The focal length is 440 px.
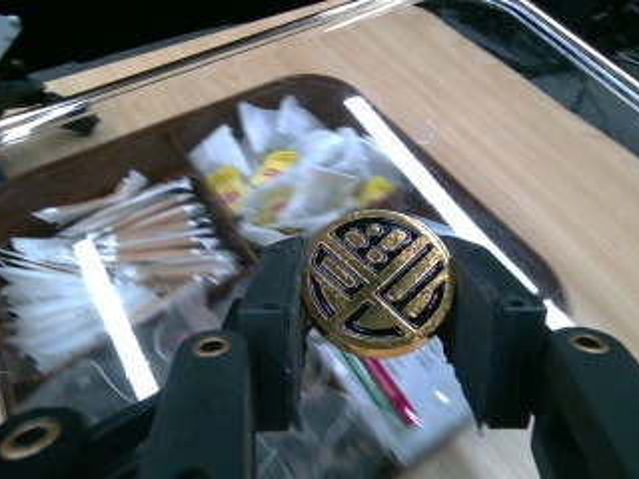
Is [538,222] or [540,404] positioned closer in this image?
[540,404]

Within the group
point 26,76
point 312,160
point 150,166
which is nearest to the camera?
point 312,160

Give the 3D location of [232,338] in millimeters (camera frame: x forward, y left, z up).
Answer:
(69, 14, -16)

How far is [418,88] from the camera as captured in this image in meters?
0.416

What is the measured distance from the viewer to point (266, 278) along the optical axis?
8.3 cm

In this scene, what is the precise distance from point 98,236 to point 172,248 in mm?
49

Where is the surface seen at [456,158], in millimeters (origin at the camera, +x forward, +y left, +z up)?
(362, -115, 68)

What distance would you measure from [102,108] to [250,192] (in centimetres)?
20.5

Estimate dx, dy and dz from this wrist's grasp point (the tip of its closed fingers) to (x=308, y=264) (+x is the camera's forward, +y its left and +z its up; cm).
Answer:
(-1.9, 1.5, 0.1)

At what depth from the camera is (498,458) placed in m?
0.230

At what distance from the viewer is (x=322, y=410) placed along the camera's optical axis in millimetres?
192

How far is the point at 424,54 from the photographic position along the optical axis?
1.470 ft

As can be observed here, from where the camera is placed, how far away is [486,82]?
42.2cm

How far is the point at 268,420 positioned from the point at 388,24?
1.628 feet

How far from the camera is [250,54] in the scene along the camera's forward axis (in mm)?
447

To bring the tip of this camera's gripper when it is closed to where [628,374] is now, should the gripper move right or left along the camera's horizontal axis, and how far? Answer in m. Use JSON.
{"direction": "right", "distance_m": 0.029}

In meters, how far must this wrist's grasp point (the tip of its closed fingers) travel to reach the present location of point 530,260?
0.156

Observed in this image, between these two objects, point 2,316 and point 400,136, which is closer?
point 2,316

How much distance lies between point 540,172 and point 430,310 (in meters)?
0.318

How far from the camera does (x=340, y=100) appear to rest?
1.063ft

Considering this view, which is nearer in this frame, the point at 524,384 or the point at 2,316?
the point at 524,384

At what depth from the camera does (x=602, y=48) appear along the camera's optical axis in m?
1.494

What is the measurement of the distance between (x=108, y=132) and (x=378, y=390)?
0.319m

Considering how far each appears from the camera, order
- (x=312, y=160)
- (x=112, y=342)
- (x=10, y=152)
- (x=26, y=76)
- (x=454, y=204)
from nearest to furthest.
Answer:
(x=112, y=342) < (x=454, y=204) < (x=312, y=160) < (x=26, y=76) < (x=10, y=152)

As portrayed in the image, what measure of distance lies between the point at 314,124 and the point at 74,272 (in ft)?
0.621

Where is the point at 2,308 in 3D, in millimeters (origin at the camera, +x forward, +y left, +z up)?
(224, 160, -35)

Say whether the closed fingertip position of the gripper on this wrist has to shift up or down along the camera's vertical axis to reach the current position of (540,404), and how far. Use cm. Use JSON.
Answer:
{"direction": "down", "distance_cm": 2.1}
